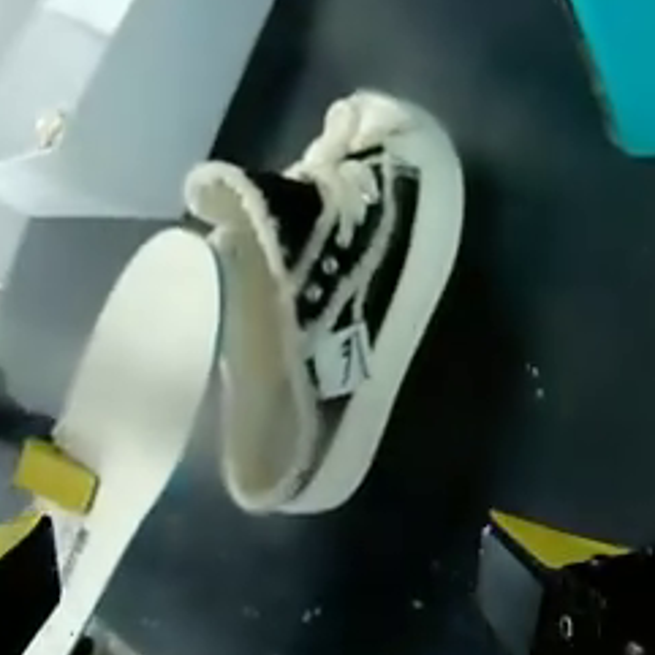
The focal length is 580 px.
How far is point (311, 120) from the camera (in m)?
0.442
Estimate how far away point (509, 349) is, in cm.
28.5
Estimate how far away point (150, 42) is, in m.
0.454
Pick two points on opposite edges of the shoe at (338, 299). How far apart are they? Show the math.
Actual size ≈ 18.5 cm
Endpoints: (317, 143), (363, 477)
Size in pixels = √((363 - 317)² + (477 - 143)²) = 337 px
